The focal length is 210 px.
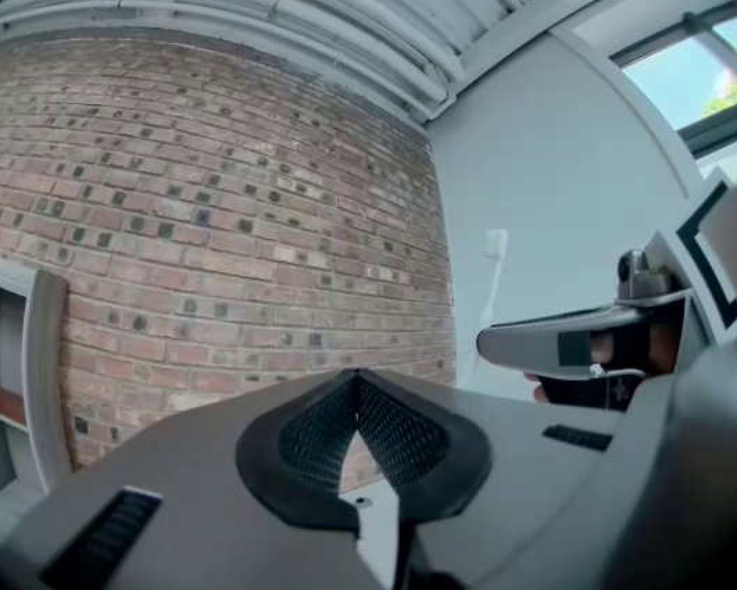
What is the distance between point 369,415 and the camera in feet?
0.314

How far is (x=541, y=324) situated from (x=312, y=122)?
3.159ft

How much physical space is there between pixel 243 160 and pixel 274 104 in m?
0.329

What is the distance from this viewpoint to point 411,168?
0.993 metres

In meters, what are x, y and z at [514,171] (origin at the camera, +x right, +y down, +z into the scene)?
(0.726, -0.584, 0.812)

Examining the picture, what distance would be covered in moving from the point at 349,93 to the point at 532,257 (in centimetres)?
121.5

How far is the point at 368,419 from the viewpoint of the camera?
97mm

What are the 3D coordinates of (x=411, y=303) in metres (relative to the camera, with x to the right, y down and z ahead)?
(0.171, 0.034, 0.830)

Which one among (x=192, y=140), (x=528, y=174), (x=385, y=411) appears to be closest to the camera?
(x=385, y=411)

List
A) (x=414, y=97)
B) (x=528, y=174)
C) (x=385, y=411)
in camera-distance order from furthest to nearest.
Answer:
(x=414, y=97)
(x=528, y=174)
(x=385, y=411)

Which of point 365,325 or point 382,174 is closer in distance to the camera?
point 365,325

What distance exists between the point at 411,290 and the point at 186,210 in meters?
0.802

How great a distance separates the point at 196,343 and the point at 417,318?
29.01 inches

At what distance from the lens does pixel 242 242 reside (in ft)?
1.611

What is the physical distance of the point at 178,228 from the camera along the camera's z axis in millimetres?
394

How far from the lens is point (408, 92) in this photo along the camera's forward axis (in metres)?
0.866

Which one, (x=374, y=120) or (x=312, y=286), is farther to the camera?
(x=374, y=120)

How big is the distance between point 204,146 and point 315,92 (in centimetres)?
62.1

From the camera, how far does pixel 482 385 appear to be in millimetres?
861

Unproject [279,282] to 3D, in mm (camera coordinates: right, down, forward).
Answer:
(-242, -31, 542)

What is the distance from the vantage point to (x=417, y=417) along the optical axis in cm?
6.8

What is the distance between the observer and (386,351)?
28.60 inches

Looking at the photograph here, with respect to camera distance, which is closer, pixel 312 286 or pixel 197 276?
pixel 197 276
